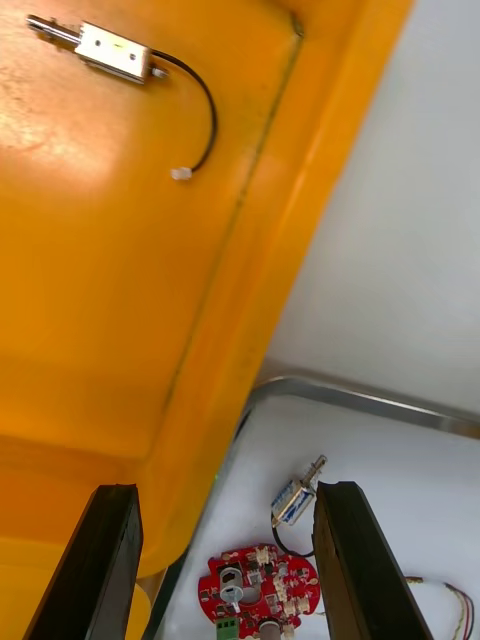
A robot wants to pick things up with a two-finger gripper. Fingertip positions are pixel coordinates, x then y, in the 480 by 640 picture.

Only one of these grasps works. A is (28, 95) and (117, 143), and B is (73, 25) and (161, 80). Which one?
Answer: B

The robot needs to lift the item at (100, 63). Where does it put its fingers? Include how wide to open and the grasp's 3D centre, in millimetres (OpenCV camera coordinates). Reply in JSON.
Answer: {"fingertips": [[107, 99], [126, 18]], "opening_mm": 36, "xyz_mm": [-54, -118, 183]}

